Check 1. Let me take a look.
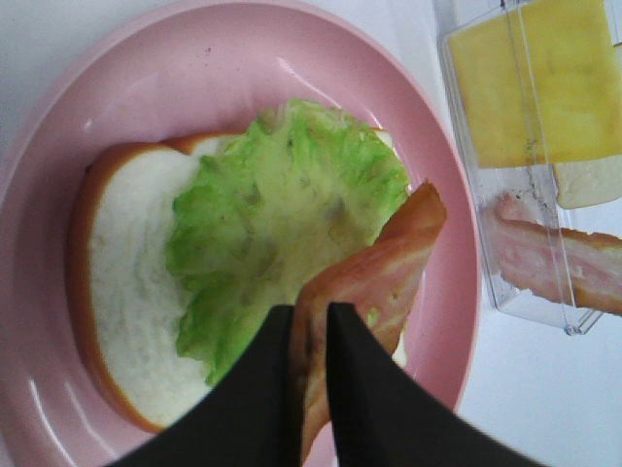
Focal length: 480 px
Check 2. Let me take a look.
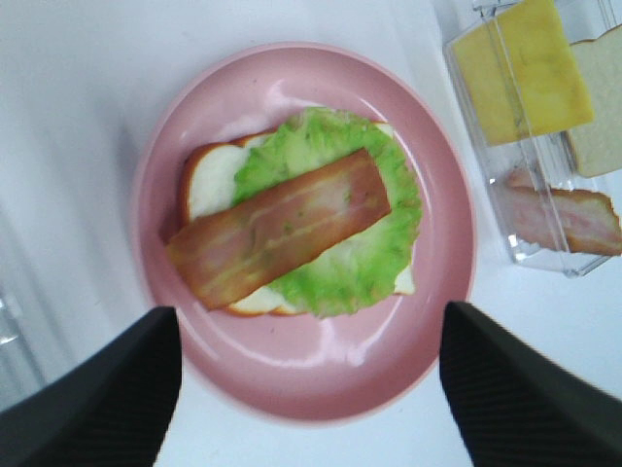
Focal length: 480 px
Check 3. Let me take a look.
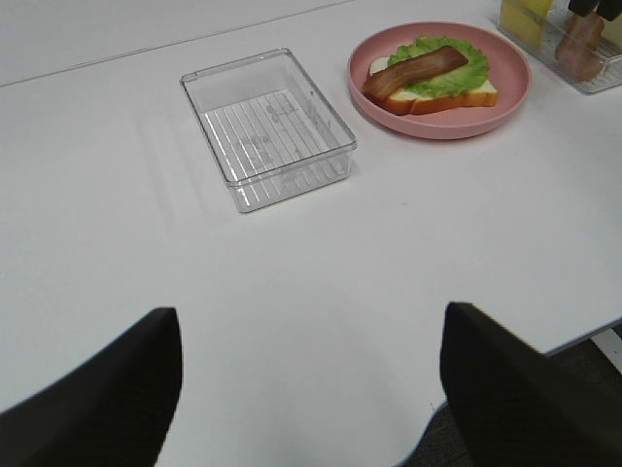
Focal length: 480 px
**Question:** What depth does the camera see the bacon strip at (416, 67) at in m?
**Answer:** 0.558

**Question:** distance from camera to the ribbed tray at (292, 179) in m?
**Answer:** 0.465

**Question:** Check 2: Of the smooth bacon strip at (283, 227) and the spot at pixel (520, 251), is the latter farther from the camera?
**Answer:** yep

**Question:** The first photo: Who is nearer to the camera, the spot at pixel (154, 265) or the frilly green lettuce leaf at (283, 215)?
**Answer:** spot at pixel (154, 265)

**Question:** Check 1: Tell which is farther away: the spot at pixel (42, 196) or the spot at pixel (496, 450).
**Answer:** spot at pixel (42, 196)

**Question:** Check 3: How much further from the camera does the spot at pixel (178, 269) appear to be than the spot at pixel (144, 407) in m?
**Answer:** 0.336

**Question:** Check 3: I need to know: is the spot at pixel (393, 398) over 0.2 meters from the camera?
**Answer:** yep

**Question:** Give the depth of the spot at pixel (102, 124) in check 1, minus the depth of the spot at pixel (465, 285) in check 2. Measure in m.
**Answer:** -0.151

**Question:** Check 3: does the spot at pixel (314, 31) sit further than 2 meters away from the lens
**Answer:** nope

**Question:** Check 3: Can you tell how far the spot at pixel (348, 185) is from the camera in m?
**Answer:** 0.491

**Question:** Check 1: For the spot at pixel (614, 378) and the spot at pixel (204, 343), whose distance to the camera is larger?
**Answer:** spot at pixel (614, 378)

